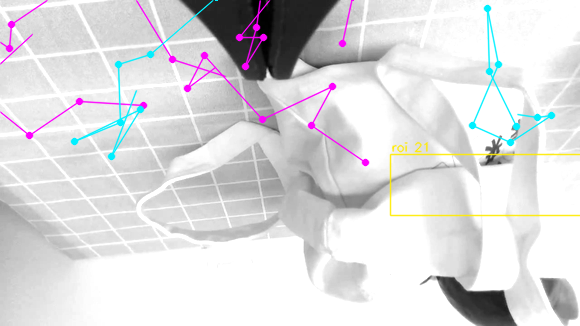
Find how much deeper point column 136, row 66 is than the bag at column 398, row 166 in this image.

My estimate is 63 mm.

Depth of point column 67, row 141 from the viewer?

It's roughly 384 mm from the lens.

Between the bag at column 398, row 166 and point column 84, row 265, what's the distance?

Around 517 mm, point to point.

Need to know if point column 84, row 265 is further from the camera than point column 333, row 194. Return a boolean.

true

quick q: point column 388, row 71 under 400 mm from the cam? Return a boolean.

true

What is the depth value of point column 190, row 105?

Depth: 358 mm.

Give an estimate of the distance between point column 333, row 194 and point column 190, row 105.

About 154 mm apart.

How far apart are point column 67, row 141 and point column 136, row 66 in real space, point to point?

My estimate is 123 mm.

